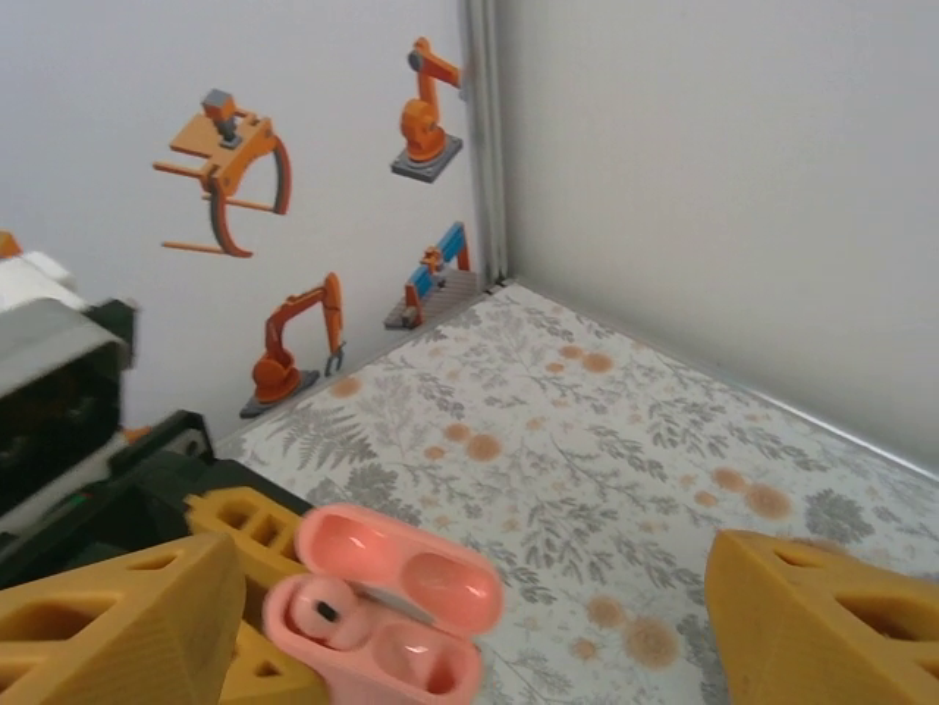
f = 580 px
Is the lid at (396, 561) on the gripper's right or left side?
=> left
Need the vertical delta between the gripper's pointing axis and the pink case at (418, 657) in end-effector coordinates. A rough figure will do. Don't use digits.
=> down by sixty-nine millimetres
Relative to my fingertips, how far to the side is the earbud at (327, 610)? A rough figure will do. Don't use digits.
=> left by thirty-eight millimetres
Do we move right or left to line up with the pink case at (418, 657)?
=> left
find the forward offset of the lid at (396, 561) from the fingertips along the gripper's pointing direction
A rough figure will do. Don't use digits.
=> forty-seven millimetres
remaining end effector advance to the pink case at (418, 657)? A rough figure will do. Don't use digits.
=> thirty-two millimetres
